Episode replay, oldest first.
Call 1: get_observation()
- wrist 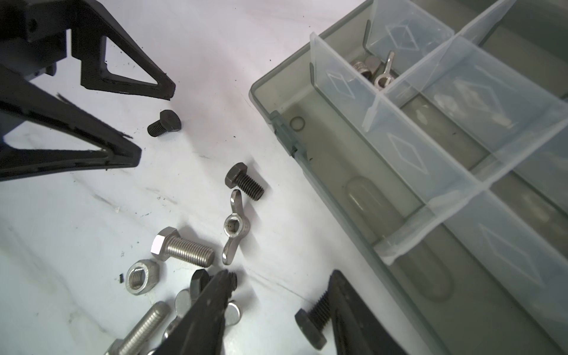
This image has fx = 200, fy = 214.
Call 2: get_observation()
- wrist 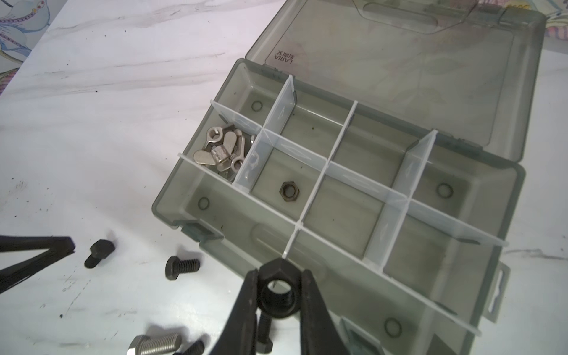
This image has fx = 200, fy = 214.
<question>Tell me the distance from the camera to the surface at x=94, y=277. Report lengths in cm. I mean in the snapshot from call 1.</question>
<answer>19.6 centimetres</answer>
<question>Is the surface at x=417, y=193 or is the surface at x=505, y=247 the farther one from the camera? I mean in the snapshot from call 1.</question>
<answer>the surface at x=417, y=193</answer>
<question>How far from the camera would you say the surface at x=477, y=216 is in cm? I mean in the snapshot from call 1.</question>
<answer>11.5 centimetres</answer>
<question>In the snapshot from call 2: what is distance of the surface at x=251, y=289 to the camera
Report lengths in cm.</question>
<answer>7.8 centimetres</answer>
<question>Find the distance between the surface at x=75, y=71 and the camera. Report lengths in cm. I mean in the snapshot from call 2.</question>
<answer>35.7 centimetres</answer>
